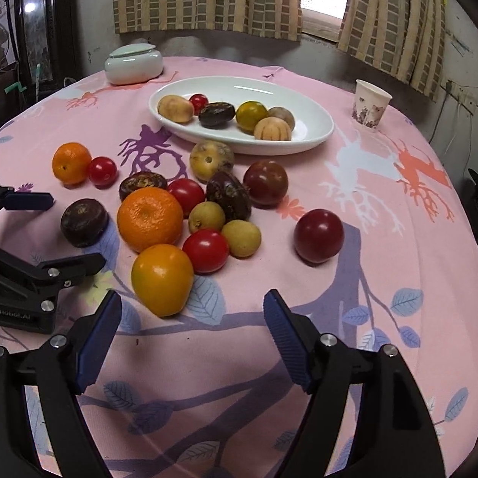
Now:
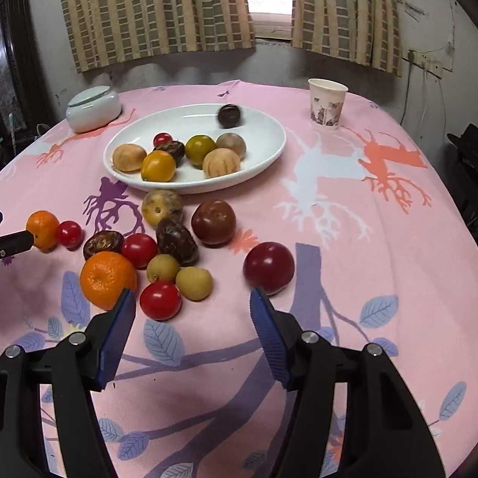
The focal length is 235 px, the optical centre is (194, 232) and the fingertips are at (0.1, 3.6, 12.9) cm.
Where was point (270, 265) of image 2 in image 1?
[325, 231]
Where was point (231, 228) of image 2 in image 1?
[284, 191]
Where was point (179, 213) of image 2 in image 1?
[230, 167]
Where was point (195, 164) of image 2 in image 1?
[246, 128]
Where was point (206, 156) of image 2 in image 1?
[259, 121]
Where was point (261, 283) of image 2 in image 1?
[312, 248]
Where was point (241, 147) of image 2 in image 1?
[292, 122]
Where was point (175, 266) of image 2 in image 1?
[222, 218]
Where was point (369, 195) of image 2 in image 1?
[402, 196]
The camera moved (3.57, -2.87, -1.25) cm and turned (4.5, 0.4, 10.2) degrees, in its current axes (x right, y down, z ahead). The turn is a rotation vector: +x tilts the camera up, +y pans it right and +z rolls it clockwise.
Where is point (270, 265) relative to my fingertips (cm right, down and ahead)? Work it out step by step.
Match in image 1: (325, 231)
Lens distortion: too large to triangulate
Estimated depth ≈ 15.6 cm
Right of the camera ≈ 5.3 cm
Down from the camera ≈ 2.3 cm
Offset = (right, down, depth) − fingertips = (5.3, 2.3, 15.6) − (0.1, 3.6, 12.9) = (5.2, -1.3, 2.7) cm
Between the fingers? no
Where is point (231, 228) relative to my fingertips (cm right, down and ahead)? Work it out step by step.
Match in image 1: (284, 191)
Lens distortion: too large to triangulate
Estimated depth ≈ 19.9 cm
Right of the camera = (x − centre x) × depth ÷ focal length = (231 − 194) × 19.9 ÷ 235 = 3.1 cm
Down from the camera = (y − centre y) × depth ÷ focal length = (228 − 232) × 19.9 ÷ 235 = -0.3 cm
Offset = (right, down, depth) − fingertips = (3.1, -0.3, 19.9) − (0.1, 3.6, 12.9) = (3.0, -3.9, 7.0) cm
Between the fingers? no
